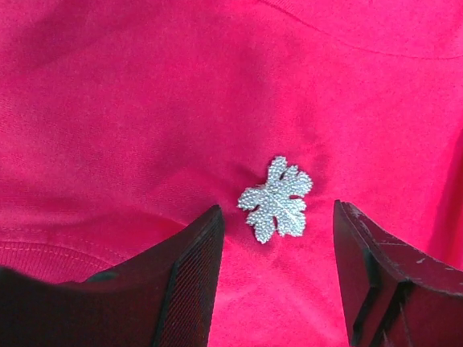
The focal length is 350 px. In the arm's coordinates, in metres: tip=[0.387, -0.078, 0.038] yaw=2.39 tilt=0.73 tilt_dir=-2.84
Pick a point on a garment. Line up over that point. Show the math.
Garment: at (133, 85)
Spot straight below the gripper: (267, 198)
Error right in the picture ≈ -0.053 m
Error up in the picture ≈ 0.053 m
Picture right, in the arm's axes = (cos(yaw), sin(yaw)) = (cos(2.39), sin(2.39)) = (-0.731, 0.683)
Picture up, in the arm's axes = (-sin(yaw), cos(yaw)) = (-0.683, -0.731)
Move = error right × picture right + error up × picture up = -0.053 × (-0.731, 0.683) + 0.053 × (-0.683, -0.731) = (0.003, -0.075) m
Target = tip + move = (0.387, -0.078) + (0.003, -0.075) = (0.390, -0.153) m
Distance to move = √(0.003² + (-0.075)²) = 0.075 m
Lined up before moving (within 0.02 m)? 0.075 ≥ 0.02, so no
